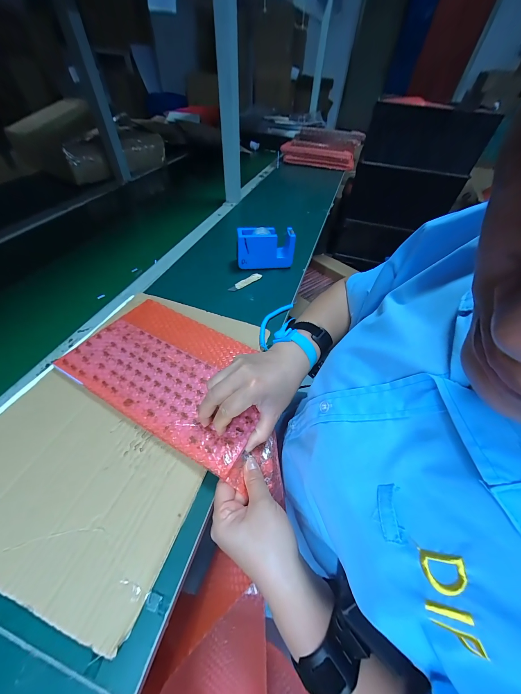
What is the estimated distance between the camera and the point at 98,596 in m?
0.230

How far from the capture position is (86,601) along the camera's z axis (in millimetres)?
228

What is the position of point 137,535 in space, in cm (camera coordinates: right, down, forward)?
(-12.8, 19.5, 26.0)

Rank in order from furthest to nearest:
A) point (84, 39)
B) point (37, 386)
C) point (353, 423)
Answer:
point (84, 39) → point (37, 386) → point (353, 423)

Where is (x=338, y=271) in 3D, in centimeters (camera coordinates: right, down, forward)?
(49.0, -47.7, 159.2)

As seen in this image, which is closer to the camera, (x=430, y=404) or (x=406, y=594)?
(x=406, y=594)

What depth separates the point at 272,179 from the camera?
1088 mm

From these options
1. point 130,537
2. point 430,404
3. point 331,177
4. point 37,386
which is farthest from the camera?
point 331,177

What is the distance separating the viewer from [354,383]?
24.5cm

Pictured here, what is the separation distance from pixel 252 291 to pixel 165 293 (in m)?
0.179

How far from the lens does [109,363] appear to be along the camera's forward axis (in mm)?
380

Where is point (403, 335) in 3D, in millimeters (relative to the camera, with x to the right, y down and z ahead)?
(133, -11, 234)

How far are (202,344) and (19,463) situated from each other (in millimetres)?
262

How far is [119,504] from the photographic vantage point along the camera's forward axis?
0.277 m

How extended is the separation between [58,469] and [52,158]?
1290 millimetres

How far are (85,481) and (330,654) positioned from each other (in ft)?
0.941

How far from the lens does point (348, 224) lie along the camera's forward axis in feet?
5.096

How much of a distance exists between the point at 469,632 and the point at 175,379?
13.55 inches

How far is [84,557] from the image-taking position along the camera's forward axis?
248mm

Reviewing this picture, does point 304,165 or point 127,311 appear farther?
point 304,165

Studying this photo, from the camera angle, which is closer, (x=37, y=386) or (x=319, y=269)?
(x=37, y=386)

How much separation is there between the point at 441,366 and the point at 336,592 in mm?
241

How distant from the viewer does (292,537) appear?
0.806 feet
